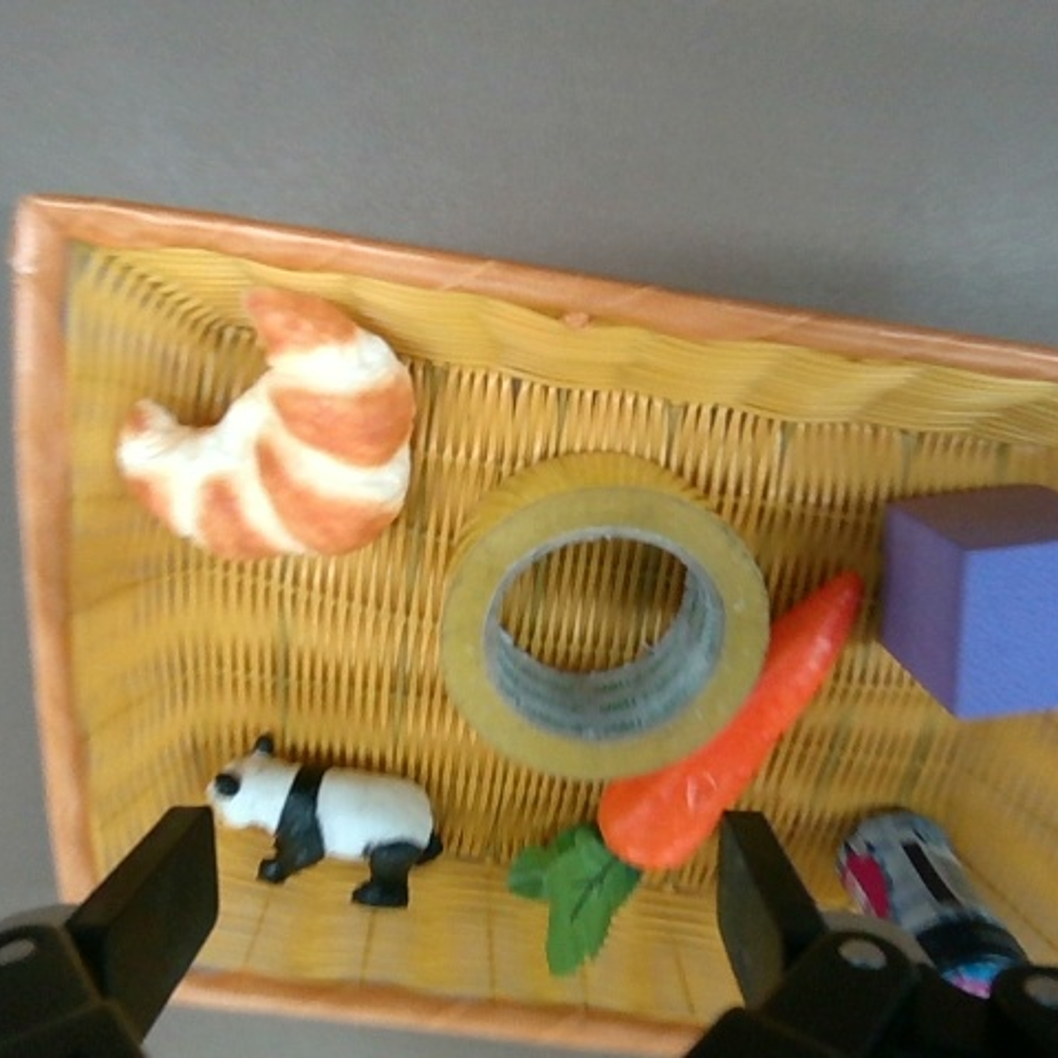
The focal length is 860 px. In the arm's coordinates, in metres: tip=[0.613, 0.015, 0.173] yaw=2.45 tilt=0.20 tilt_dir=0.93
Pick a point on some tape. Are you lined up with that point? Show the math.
Tape: pixel (633, 717)
Where the gripper would land: (485, 616)
Gap right in the image ≈ 0.052 m
Gap up in the image ≈ -0.046 m
Image right, in the arm's axes = (cos(yaw), sin(yaw)) = (cos(2.45), sin(2.45)) = (-0.770, 0.638)
Image up, in the arm's axes = (-sin(yaw), cos(yaw)) = (-0.638, -0.770)
Move = gap right × image right + gap up × image up = 0.052 × (-0.770, 0.638) + (-0.046) × (-0.638, -0.770) = (-0.011, 0.069) m
New position = tip + move = (0.613, 0.015) + (-0.011, 0.069) = (0.602, 0.084) m
Distance to move = √((-0.011)² + 0.069²) = 0.070 m
Lined up (within 0.02 m)? 0.070 ≥ 0.02, so no
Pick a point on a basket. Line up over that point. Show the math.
Basket: pixel (801, 419)
Where the gripper would land: (485, 616)
Gap right in the image ≈ 0.117 m
Gap up in the image ≈ 0.058 m
Image right, in the arm's axes = (cos(yaw), sin(yaw)) = (cos(2.45), sin(2.45)) = (-0.770, 0.638)
Image up, in the arm's axes = (-sin(yaw), cos(yaw)) = (-0.638, -0.770)
Move = gap right × image right + gap up × image up = 0.117 × (-0.770, 0.638) + 0.058 × (-0.638, -0.770) = (-0.127, 0.030) m
New position = tip + move = (0.613, 0.015) + (-0.127, 0.030) = (0.486, 0.045) m
Distance to move = √((-0.127)² + 0.030²) = 0.130 m
Lined up before the move (within 0.02 m)? 0.130 ≥ 0.02, so no
